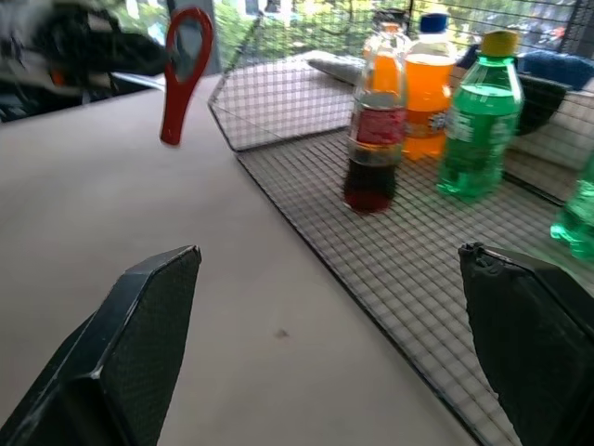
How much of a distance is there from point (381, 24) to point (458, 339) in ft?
0.803

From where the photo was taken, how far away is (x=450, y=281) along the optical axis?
0.946 ft

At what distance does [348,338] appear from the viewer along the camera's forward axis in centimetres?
24.9

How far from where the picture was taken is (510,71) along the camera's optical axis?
0.315m

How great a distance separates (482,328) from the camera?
86 millimetres

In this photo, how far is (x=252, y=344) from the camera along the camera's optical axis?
247 millimetres

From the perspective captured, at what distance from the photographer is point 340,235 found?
33.5 centimetres

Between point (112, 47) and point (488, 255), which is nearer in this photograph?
point (488, 255)

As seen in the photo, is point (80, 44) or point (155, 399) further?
point (80, 44)

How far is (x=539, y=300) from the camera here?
6.7 cm

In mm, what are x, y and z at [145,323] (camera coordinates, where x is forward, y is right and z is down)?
(68, -28, 19)

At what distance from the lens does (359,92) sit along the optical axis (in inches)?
12.60

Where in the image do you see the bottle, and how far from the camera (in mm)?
(374, 149), 325 mm

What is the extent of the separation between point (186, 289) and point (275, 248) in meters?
0.231

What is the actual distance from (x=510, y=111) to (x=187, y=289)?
329 mm

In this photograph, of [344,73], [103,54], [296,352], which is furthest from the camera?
[344,73]

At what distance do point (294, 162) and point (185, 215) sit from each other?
0.149 meters

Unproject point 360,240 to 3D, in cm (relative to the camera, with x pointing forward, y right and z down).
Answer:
(33.0, 6.0, 1.6)
